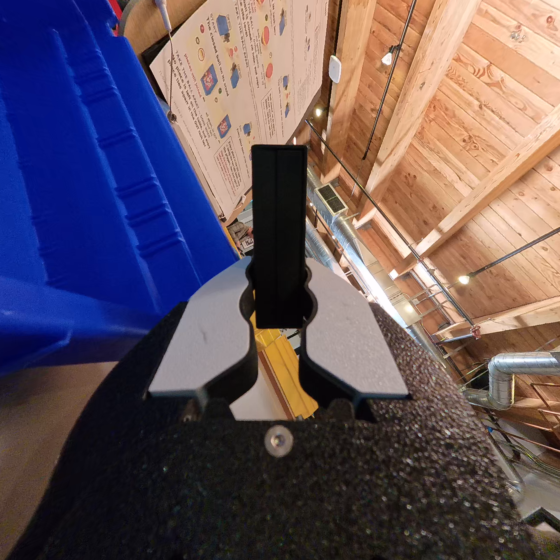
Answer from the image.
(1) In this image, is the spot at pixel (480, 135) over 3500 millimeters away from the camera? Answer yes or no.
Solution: no
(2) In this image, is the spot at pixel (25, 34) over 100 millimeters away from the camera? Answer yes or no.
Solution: yes
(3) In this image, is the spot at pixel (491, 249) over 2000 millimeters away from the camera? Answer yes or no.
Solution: yes
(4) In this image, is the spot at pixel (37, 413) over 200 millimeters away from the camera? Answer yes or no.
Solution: no
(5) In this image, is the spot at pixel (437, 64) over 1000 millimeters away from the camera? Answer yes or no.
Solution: yes
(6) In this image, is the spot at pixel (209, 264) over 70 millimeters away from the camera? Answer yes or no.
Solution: yes
